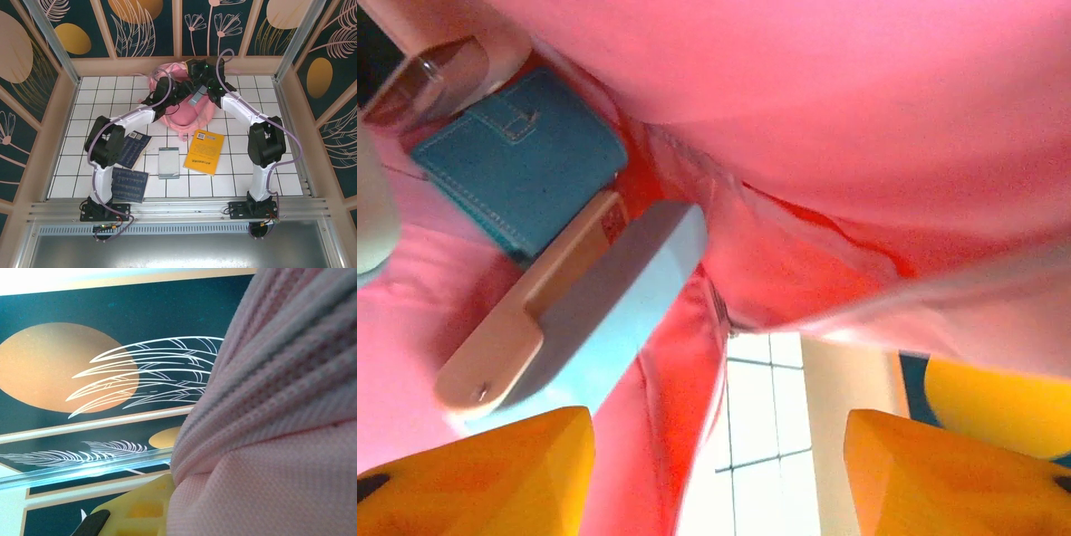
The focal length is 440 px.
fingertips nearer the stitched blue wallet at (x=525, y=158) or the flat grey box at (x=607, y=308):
The flat grey box
